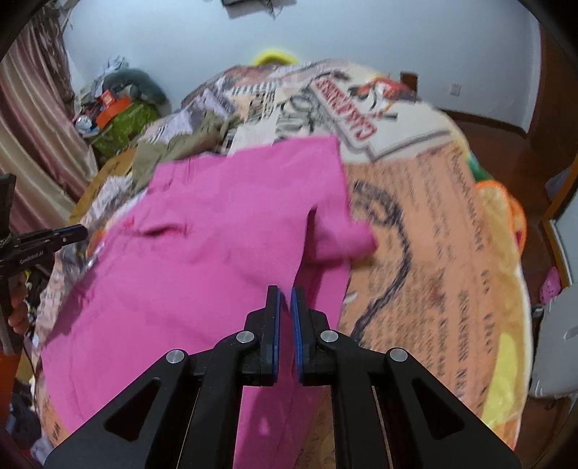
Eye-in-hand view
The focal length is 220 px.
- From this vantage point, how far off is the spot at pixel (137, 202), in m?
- 0.306 m.
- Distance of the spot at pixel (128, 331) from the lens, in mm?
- 160 mm.
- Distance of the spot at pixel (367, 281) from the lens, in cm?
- 17.8 cm.
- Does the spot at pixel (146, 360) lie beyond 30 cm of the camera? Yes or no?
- No.
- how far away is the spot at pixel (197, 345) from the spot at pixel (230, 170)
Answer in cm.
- 23.9 cm.
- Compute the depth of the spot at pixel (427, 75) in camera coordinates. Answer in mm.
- 931 mm.
